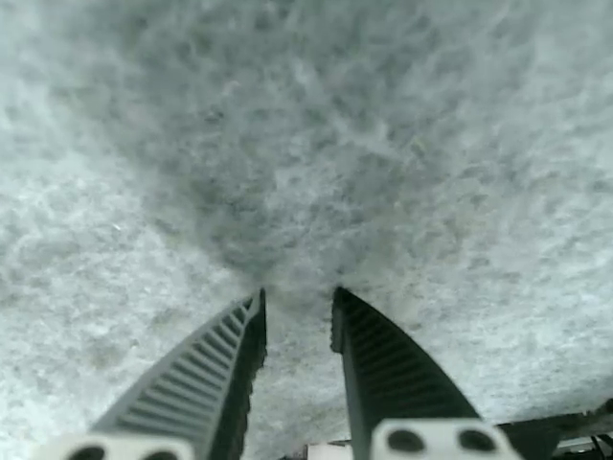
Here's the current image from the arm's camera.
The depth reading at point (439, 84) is 7.8 cm.
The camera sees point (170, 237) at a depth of 10.5 cm.
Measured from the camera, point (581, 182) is 9.7 cm away.
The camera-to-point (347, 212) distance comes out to 10.1 cm.
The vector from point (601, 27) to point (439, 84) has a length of 2.7 cm.
